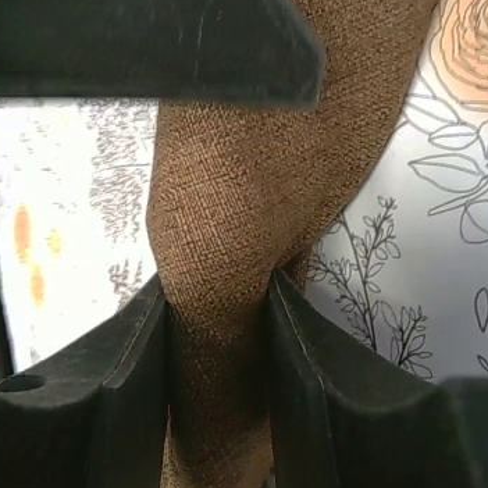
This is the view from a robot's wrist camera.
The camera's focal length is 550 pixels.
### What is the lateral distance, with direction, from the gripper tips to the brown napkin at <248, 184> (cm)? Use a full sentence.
The side-to-side move that centers the gripper on the brown napkin at <248, 184> is 0.6 cm right.

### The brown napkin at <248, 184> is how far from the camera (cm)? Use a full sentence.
The range from the camera to the brown napkin at <248, 184> is 11.9 cm.

